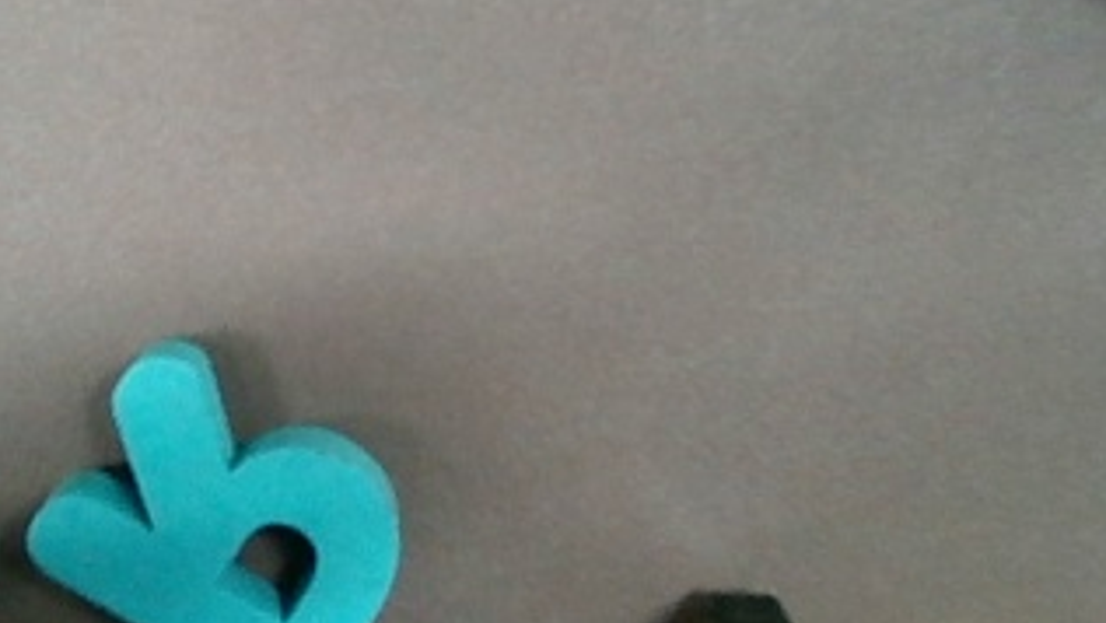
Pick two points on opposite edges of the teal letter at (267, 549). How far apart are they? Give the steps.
Actual size ≈ 2.9 cm
Edge pixels: (127, 464), (375, 615)
Size in the image = sqrt((375 - 127)^2 + (615 - 464)^2) = 290 px
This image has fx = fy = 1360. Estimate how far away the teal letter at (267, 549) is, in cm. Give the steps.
Distance from the camera = focal length * actual size / size in the image = 1360 * 2.9 / 290 = 13.6 cm
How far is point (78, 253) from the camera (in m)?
0.138
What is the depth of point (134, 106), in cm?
13.7
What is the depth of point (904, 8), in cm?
14.0
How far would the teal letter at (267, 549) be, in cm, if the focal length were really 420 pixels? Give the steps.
Distance from the camera = focal length * actual size / size in the image = 420 * 2.9 / 290 = 4.2 cm
